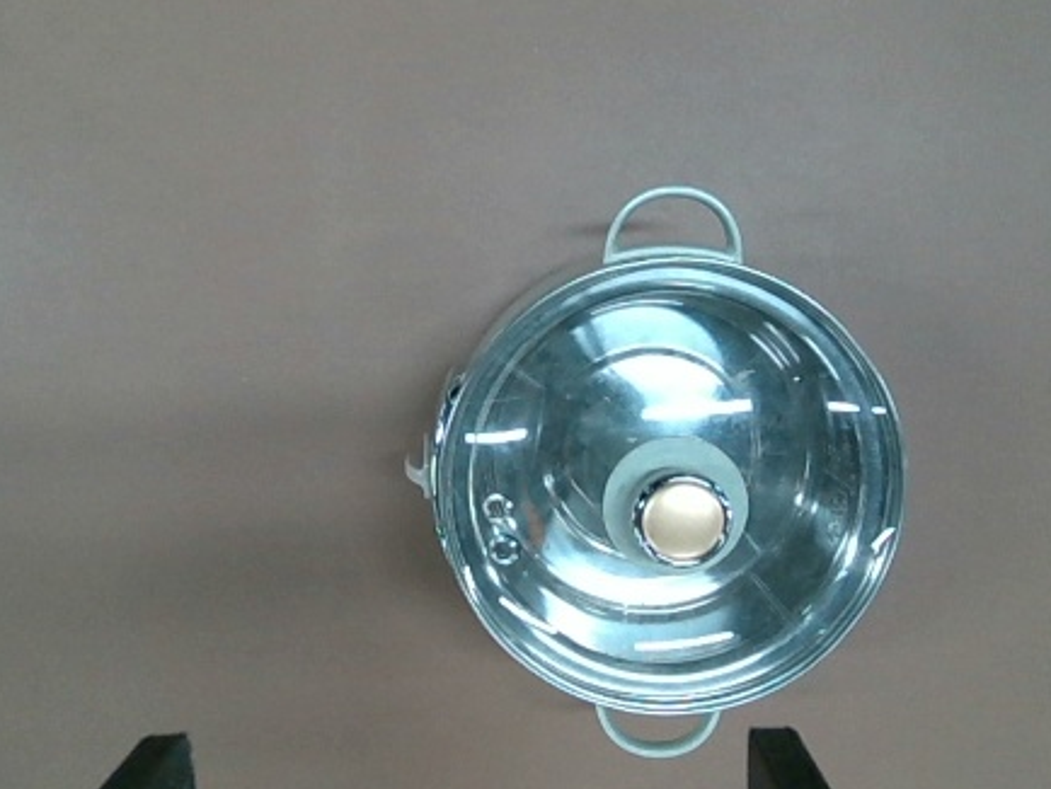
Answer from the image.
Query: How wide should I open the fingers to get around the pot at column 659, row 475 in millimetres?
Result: 241 mm
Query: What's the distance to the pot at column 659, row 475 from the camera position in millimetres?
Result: 443 mm
